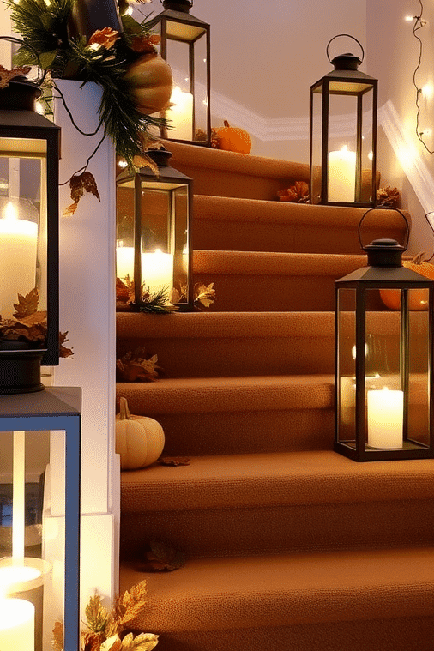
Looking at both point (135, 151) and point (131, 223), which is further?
point (131, 223)

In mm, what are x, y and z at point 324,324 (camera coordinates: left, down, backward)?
(-320, -3, -2488)

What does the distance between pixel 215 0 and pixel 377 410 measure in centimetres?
299

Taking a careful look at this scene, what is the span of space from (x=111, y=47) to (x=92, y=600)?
987mm

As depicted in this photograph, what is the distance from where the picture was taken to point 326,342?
2506mm

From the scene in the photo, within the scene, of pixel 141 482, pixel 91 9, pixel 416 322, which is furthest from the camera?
pixel 416 322

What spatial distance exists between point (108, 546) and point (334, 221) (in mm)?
1779

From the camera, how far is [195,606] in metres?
1.71

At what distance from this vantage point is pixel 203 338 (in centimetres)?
244

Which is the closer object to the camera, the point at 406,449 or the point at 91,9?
the point at 91,9

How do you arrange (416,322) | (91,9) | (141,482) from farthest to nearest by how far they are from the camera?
1. (416,322)
2. (141,482)
3. (91,9)

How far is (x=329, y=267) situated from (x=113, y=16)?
55.1 inches

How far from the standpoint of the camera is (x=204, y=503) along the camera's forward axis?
193 centimetres

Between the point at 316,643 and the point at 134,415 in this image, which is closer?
the point at 316,643

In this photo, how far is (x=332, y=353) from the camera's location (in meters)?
2.51

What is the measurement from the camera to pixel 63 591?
5.12ft

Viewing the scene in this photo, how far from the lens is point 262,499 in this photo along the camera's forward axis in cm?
195

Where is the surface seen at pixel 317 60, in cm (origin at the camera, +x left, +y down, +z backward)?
(-54, -141, -446)

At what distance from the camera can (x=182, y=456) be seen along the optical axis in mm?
2197

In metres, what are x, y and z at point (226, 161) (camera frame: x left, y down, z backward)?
(-0.04, -0.61, -3.14)

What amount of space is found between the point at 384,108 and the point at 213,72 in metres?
1.23

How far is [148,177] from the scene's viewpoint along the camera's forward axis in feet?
7.80

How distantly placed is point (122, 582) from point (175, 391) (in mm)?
543
